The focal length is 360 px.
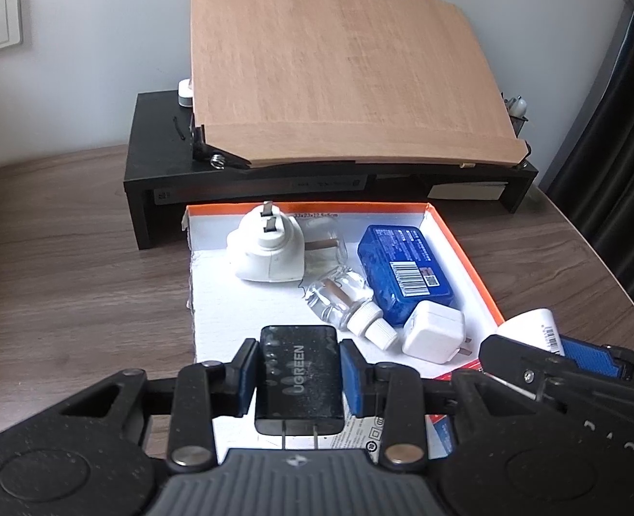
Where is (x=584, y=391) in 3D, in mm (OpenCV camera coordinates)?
(79, 38, 79)

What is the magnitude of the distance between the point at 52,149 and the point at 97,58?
0.14 metres

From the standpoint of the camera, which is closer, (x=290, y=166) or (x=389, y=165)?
(x=290, y=166)

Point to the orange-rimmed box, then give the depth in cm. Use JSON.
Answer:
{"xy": [236, 319], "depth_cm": 26.5}

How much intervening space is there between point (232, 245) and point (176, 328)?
76 millimetres

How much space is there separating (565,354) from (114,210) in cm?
38.7

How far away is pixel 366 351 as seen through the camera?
0.27 meters

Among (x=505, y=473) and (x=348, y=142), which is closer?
(x=505, y=473)

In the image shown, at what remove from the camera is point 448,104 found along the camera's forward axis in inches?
14.31

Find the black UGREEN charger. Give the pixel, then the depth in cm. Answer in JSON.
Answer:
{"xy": [301, 381], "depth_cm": 13.1}

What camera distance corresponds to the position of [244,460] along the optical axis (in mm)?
57

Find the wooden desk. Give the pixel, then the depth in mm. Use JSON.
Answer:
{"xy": [35, 245], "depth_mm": 272}

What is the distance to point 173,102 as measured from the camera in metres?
0.34

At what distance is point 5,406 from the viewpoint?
0.17 m

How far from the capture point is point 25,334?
21.2 cm

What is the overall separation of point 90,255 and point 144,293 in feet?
0.24

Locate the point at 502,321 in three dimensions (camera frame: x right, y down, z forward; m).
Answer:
(0.144, 0.048, 0.251)

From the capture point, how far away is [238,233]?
25.8cm

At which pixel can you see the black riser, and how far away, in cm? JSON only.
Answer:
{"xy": [156, 138], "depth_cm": 28.9}

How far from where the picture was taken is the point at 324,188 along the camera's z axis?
1.297 ft

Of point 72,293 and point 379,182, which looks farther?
point 379,182
